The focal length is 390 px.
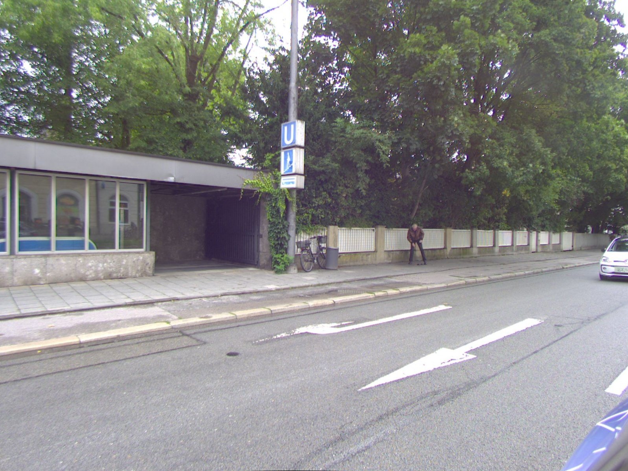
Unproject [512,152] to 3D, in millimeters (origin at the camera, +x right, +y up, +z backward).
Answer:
(7730, 3133, -15573)

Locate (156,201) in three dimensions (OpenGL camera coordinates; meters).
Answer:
(-5.75, 1.19, -13.95)

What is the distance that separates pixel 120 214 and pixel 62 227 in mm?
2616

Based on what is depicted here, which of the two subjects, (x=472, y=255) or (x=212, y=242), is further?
(x=472, y=255)

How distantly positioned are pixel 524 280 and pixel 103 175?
13.0 metres

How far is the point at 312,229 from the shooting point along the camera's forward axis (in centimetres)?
1343

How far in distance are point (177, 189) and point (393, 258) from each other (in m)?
9.04

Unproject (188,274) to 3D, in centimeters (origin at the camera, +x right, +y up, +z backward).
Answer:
(-344, -103, -1052)

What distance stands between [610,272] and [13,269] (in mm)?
17318

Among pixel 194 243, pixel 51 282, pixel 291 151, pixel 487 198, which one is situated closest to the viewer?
pixel 51 282

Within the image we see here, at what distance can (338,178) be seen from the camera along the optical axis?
45.4ft

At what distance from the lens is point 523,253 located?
25.1 m

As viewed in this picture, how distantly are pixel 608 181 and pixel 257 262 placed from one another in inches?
1130

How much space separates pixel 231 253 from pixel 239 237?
760 millimetres

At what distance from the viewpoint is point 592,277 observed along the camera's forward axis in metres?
14.3

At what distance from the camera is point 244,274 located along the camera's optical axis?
36.2 feet

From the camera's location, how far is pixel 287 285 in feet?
32.4

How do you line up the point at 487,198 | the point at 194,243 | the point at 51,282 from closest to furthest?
the point at 51,282 → the point at 194,243 → the point at 487,198

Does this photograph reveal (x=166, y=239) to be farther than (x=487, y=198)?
No

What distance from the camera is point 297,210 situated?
42.0ft

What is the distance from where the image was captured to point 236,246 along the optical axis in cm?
1342

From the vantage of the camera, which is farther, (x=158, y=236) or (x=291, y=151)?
(x=158, y=236)

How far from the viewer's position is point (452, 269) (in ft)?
49.7
